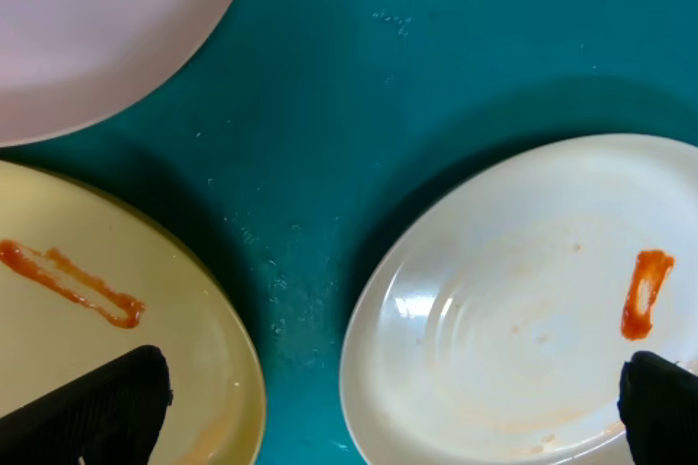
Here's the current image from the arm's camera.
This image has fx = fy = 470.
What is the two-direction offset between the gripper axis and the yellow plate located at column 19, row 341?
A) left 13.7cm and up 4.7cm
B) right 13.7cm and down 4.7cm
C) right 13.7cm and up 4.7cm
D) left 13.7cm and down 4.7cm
D) left 13.7cm and down 4.7cm
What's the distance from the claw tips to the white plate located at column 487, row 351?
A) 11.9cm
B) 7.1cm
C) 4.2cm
A) 11.9cm
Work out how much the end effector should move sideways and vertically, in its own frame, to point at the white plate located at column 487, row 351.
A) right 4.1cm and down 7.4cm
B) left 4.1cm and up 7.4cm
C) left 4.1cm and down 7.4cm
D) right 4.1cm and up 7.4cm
A) right 4.1cm and down 7.4cm
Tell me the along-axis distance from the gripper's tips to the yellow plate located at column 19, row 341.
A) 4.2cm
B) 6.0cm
B) 6.0cm
